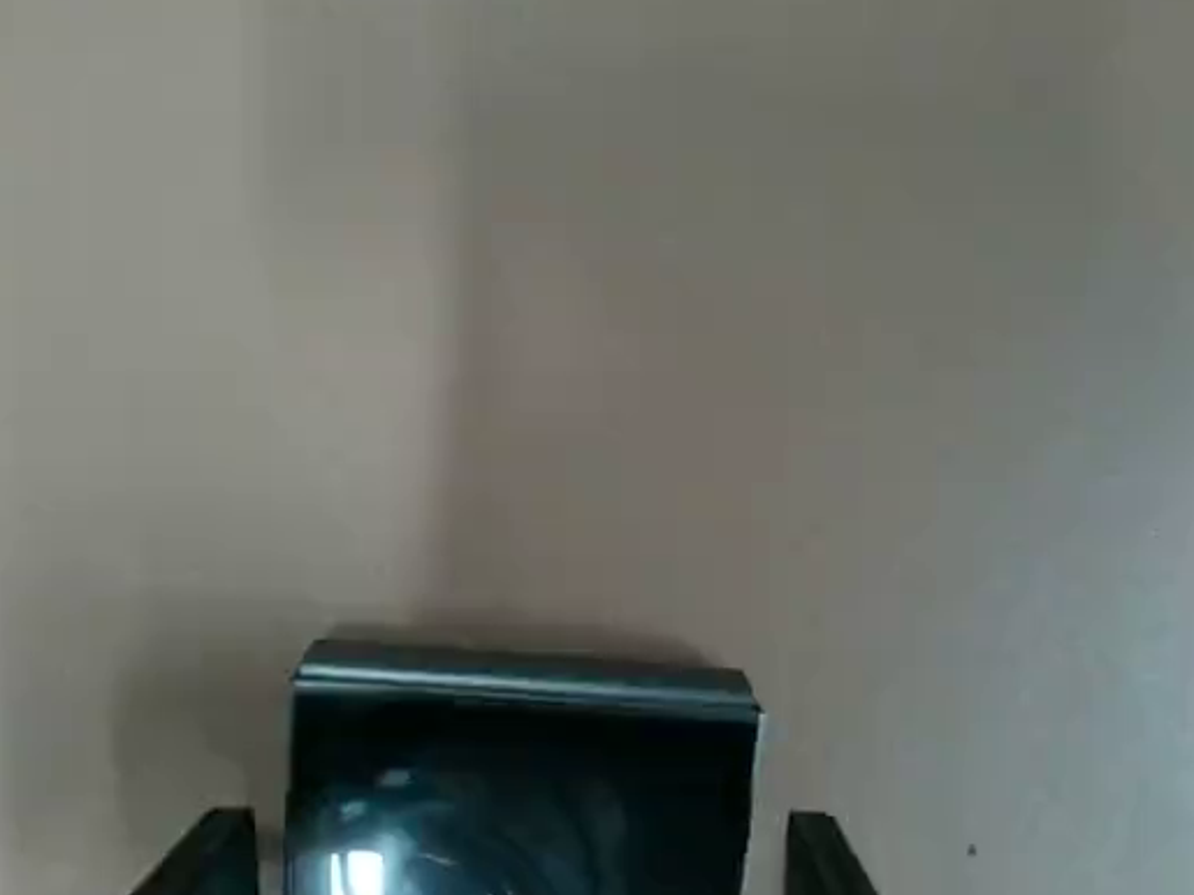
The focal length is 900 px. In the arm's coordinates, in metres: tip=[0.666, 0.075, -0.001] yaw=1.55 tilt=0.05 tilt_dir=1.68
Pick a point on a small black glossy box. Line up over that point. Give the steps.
Small black glossy box: pixel (506, 856)
Spot straight below the gripper: (526, 823)
Offset right in the image ≈ -0.003 m
Offset up in the image ≈ 0.006 m, after correcting for the viewing angle (in raw pixels, the point is below the landing spot)
Image right, in the arm's axes = (cos(yaw), sin(yaw)) = (cos(1.55), sin(1.55)) = (0.021, 1.000)
Image up, in the arm's axes = (-sin(yaw), cos(yaw)) = (-1.000, 0.021)
Move = offset right × image right + offset up × image up = -0.003 × (0.021, 1.000) + 0.006 × (-1.000, 0.021) = (-0.006, -0.003) m
Target = tip + move = (0.666, 0.075) + (-0.006, -0.003) = (0.660, 0.072) m
Length of the move = √((-0.006)² + (-0.003)²) = 0.007 m
Lined up before moving (within 0.02 m)? 0.007 < 0.02, so yes
